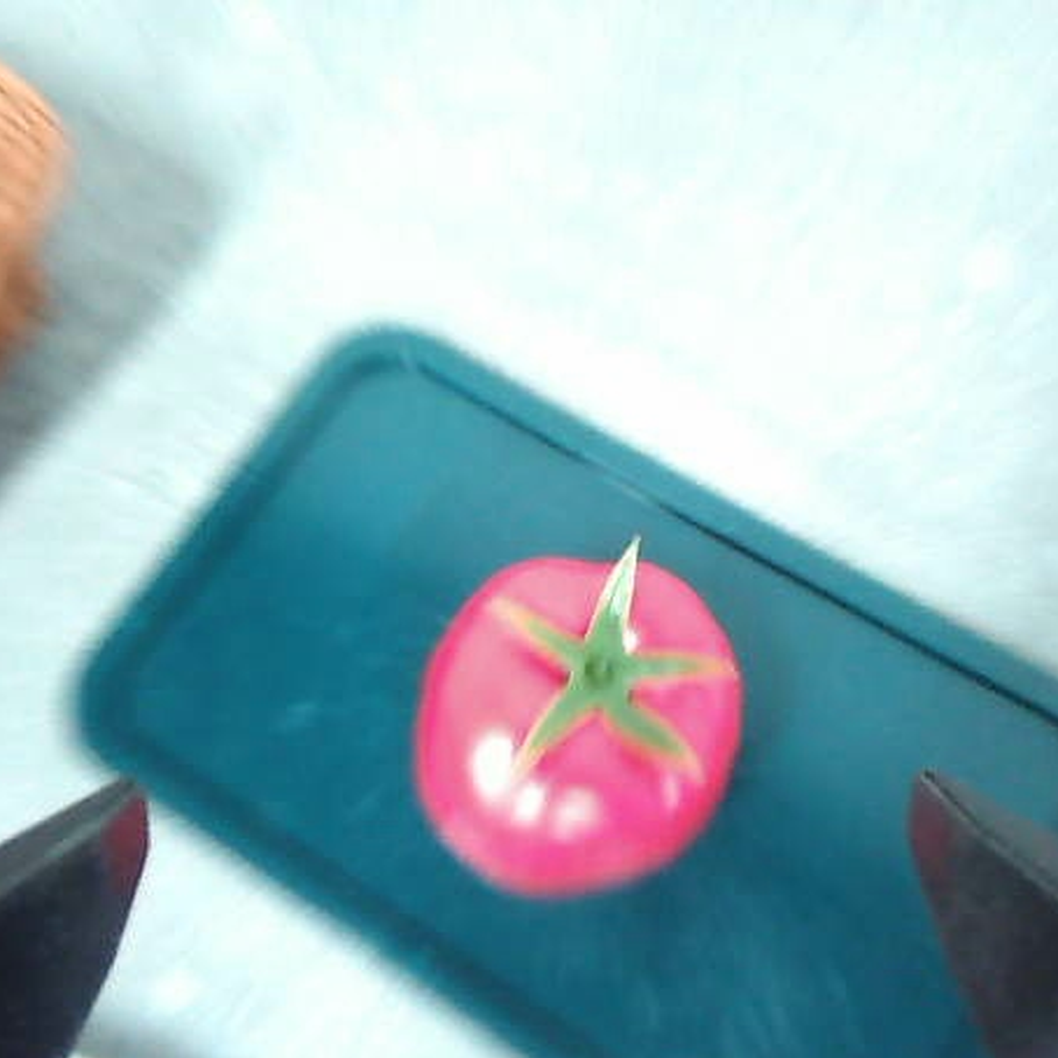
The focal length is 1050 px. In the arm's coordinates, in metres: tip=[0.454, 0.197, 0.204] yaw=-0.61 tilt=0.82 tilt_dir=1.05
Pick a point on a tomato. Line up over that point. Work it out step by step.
Tomato: at (576, 723)
Going straight down, the gripper lands at: (580, 944)
Gap right in the image ≈ 0.001 m
Gap up in the image ≈ 0.039 m
Image right, in the arm's axes = (cos(yaw), sin(yaw)) = (cos(-0.61), sin(-0.61)) = (0.820, -0.573)
Image up, in the arm's axes = (-sin(yaw), cos(yaw)) = (0.573, 0.820)
Move = gap right × image right + gap up × image up = 0.001 × (0.820, -0.573) + 0.039 × (0.573, 0.820) = (0.023, 0.031) m
New position = tip + move = (0.454, 0.197) + (0.023, 0.031) = (0.477, 0.228) m
Distance to move = √(0.023² + 0.031²) = 0.039 m
Lined up already (within 0.02 m)? 0.039 ≥ 0.02, so no
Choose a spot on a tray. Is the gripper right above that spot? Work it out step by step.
Tray: at (325, 607)
Going straight down, the gripper lands at: (580, 944)
Gap right in the image ≈ -0.074 m
Gap up in the image ≈ 0.091 m
Image right, in the arm's axes = (cos(yaw), sin(yaw)) = (cos(-0.61), sin(-0.61)) = (0.820, -0.573)
Image up, in the arm's axes = (-sin(yaw), cos(yaw)) = (0.573, 0.820)
Move = gap right × image right + gap up × image up = -0.074 × (0.820, -0.573) + 0.091 × (0.573, 0.820) = (-0.009, 0.117) m
New position = tip + move = (0.454, 0.197) + (-0.009, 0.117) = (0.445, 0.314) m
Distance to move = √((-0.009)² + 0.117²) = 0.117 m
Lined up (within 0.02 m)? 0.117 ≥ 0.02, so no
